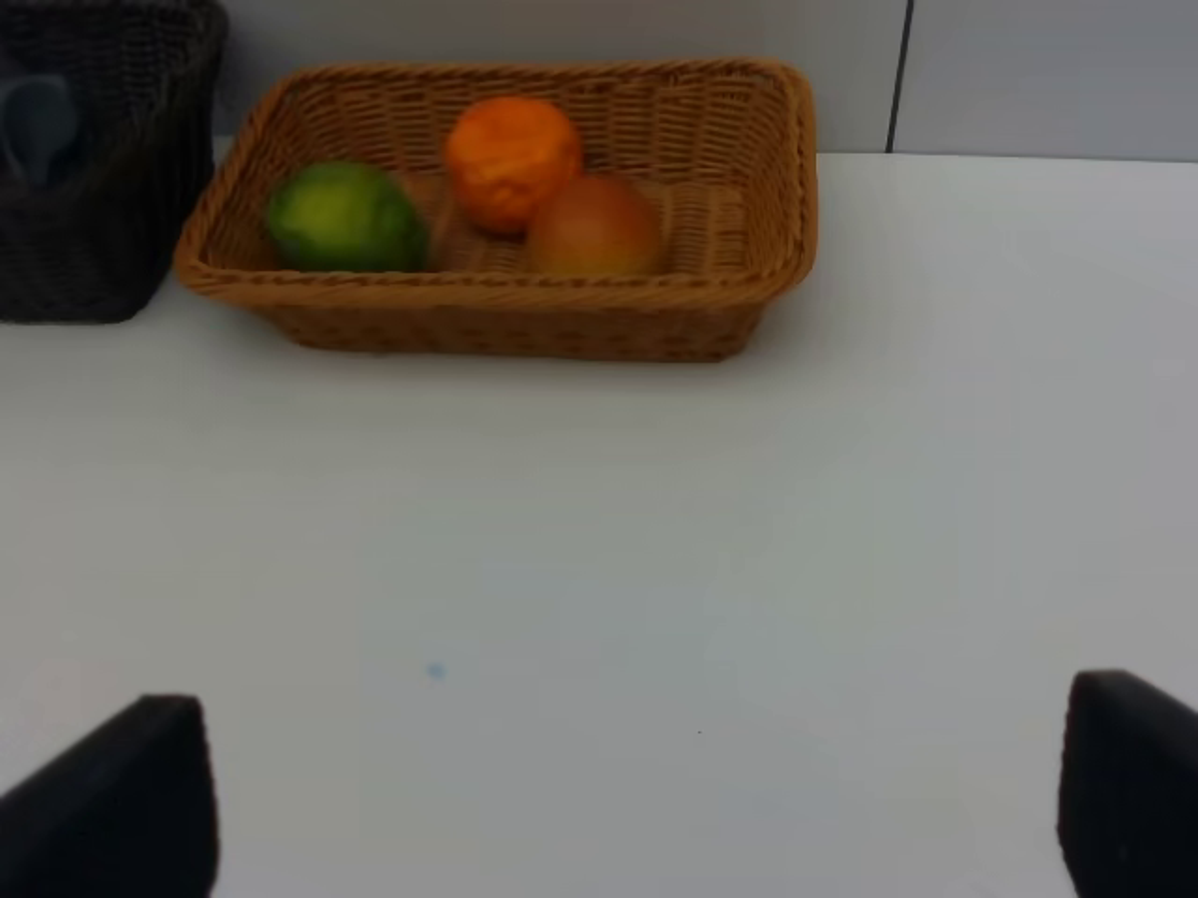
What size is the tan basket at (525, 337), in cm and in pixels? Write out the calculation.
Physical size ≈ 30.1 cm
Edge pixels: (195, 210), (817, 210)
Size in the image = 817 − 195 = 622 px
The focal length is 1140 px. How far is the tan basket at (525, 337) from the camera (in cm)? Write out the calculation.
Depth = focal length × physical size ÷ size in the image = 1140 × 30.1 ÷ 622 = 55.2 cm
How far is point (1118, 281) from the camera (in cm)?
59.4
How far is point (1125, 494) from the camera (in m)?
0.496
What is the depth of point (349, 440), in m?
0.538
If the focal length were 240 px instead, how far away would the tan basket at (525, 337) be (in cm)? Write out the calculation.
Depth = focal length × physical size ÷ size in the image = 240 × 30.1 ÷ 622 = 11.6 cm
